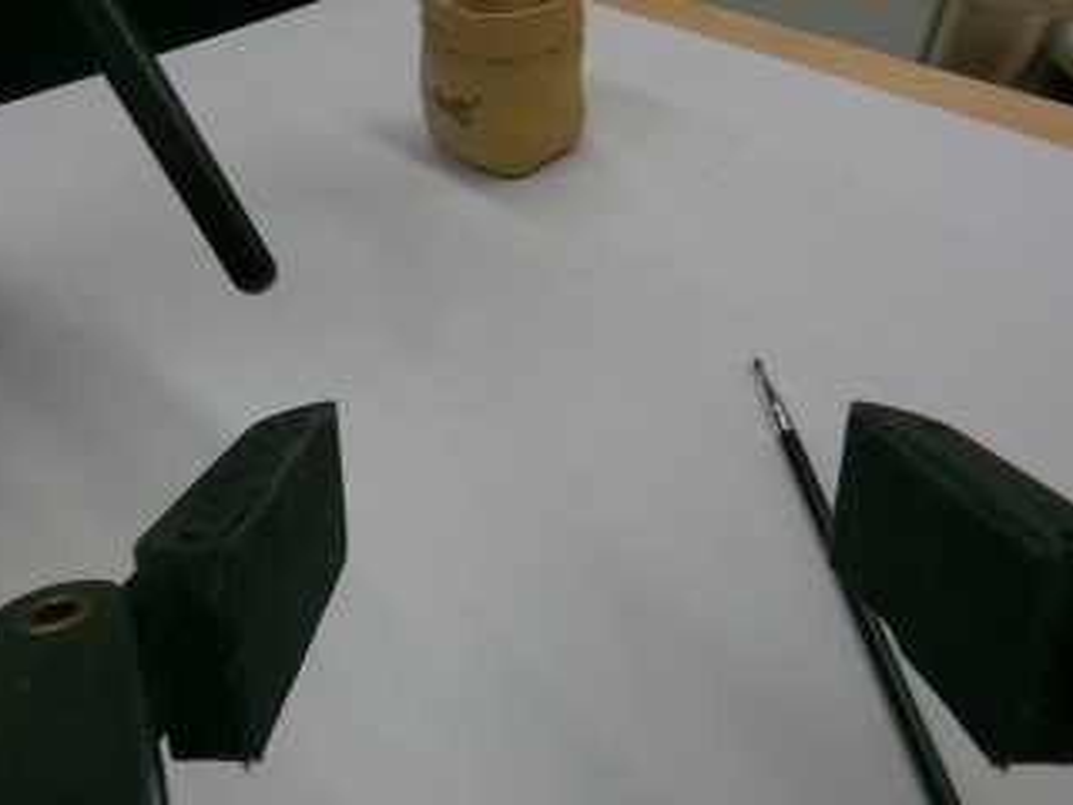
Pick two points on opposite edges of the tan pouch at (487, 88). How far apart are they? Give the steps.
Physical size: about 7.8 cm
Edge pixels: (420, 88), (581, 88)
Size in pixels = 581 - 420 = 161 px
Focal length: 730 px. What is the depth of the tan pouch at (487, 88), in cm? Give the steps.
Distance = focal length * physical size / size in pixels = 730 * 7.8 / 161 = 35.4 cm
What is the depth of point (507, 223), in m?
0.34
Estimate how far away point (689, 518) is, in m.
0.22
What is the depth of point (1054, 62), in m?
1.63
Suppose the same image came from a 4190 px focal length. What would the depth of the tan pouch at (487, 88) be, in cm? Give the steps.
Distance = focal length * physical size / size in pixels = 4190 * 7.8 / 161 = 203.0 cm
